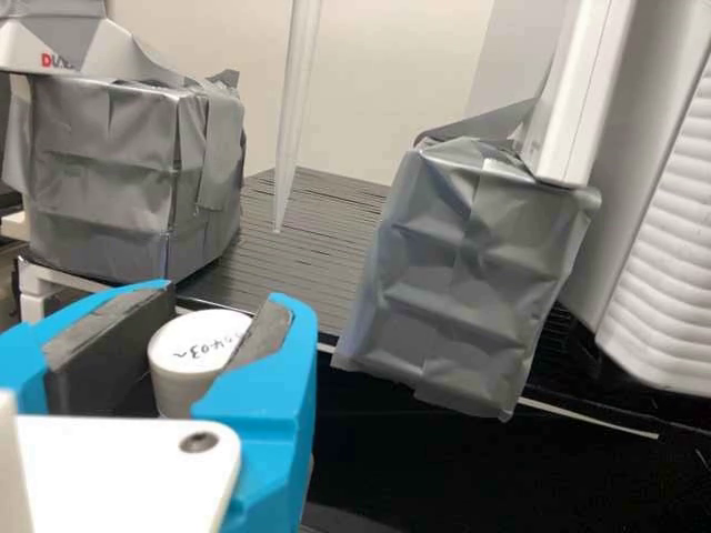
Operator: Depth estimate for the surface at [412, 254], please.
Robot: 226 millimetres.
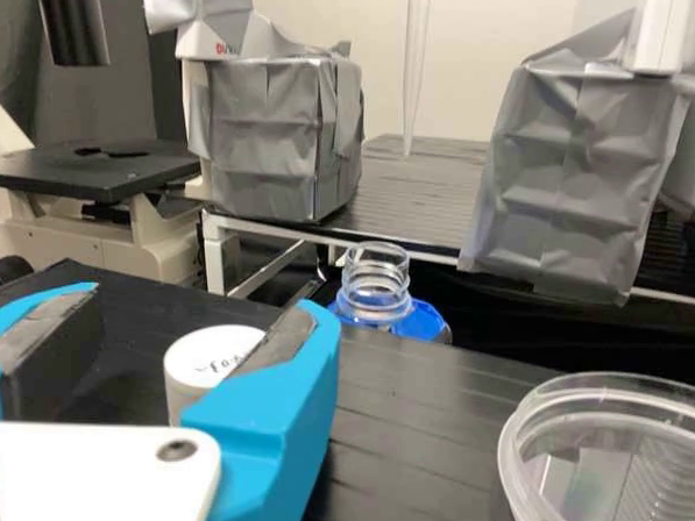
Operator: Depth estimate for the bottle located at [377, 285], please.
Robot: 260 millimetres.
